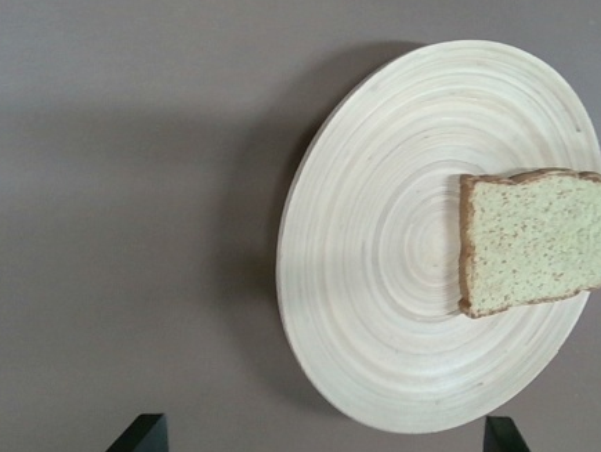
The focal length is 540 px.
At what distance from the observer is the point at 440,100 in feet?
1.250

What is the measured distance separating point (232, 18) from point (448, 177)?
19.4 cm

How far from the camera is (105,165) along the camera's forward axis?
33.3 cm

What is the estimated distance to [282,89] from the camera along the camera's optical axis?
366 mm

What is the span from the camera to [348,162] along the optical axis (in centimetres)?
36.1

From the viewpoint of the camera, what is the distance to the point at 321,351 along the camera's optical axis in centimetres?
37.7

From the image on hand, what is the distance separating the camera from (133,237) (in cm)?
34.6

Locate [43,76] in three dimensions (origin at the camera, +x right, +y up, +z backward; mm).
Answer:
(-140, 82, -313)

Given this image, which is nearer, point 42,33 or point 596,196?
point 42,33

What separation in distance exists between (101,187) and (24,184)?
0.130 feet

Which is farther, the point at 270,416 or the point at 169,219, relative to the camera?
the point at 270,416

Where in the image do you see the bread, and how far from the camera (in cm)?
(543, 239), 42.3 cm

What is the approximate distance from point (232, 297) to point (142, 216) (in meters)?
0.083

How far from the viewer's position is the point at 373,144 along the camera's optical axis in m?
0.368

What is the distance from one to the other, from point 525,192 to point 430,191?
0.078m

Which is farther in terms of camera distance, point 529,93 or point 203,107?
point 529,93

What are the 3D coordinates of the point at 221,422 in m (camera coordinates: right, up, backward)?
(-0.057, -0.143, -0.394)

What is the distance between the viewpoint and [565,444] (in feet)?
1.821
